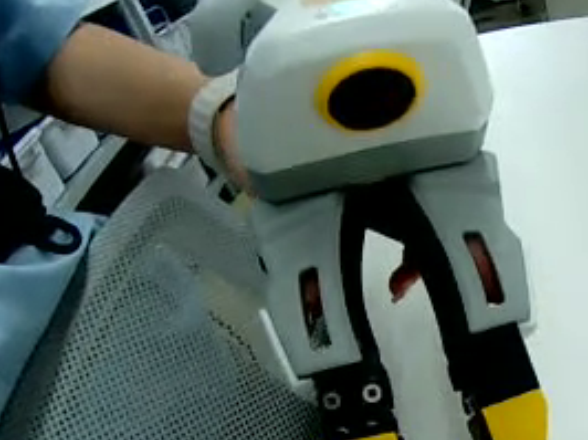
Estimate depth: the spot at pixel (527, 246). Measure in m. Round it. Number only. 0.28
In this picture, how far from the camera is the spot at pixel (374, 3) in m? Round it. Number only. 0.11
What depth would a depth sensor at the camera report for the spot at pixel (549, 7) in m? Round it. Number only. 2.16
